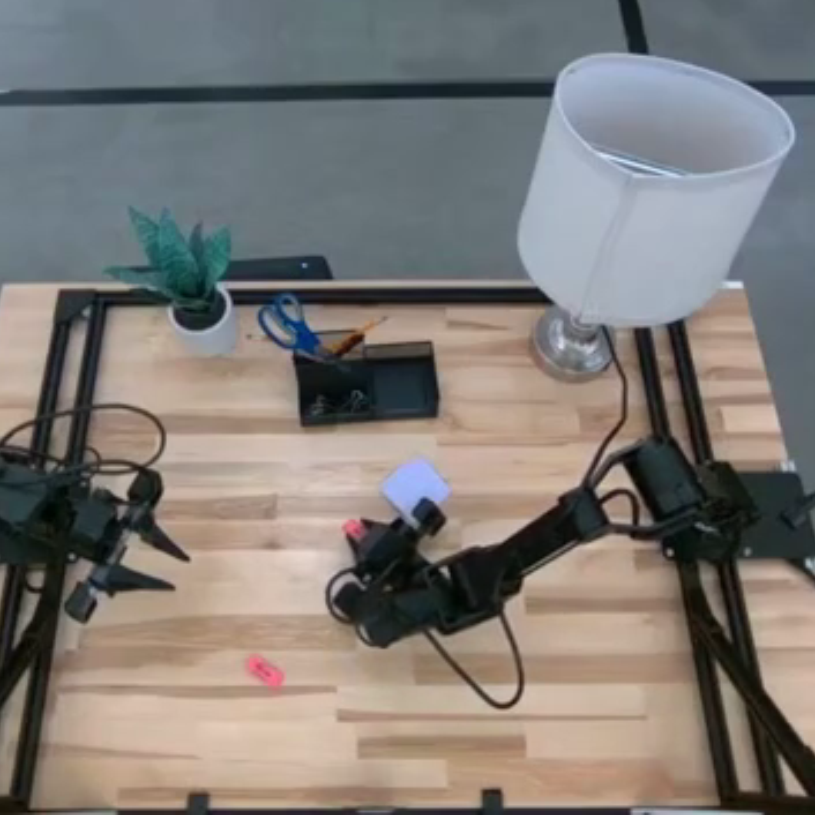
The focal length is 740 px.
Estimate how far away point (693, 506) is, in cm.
69.1
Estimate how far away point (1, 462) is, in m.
0.858
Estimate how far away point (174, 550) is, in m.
0.860
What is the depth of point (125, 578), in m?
0.831
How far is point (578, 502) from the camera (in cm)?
71.6
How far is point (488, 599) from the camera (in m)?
0.823
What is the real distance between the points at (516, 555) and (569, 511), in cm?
9.5
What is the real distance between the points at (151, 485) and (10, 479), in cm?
15.5
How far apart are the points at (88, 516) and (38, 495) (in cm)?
5.6
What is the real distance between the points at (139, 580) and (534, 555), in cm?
43.9
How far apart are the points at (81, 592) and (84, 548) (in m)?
0.049
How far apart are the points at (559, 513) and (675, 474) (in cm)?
11.4
